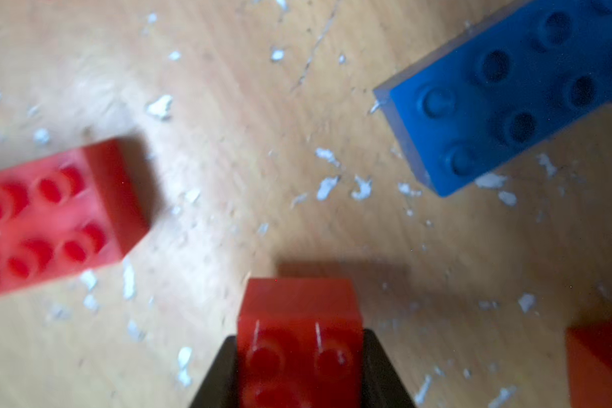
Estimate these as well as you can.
Can you tell me the distance from the gripper's fingers to the small red square at x=300, y=361 (m)?

0.014 metres

